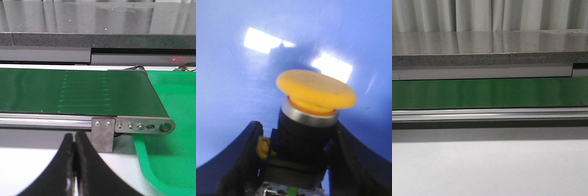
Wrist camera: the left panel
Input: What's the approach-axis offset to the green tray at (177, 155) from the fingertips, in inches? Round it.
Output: 6 in
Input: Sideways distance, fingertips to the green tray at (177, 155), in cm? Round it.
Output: 15 cm right
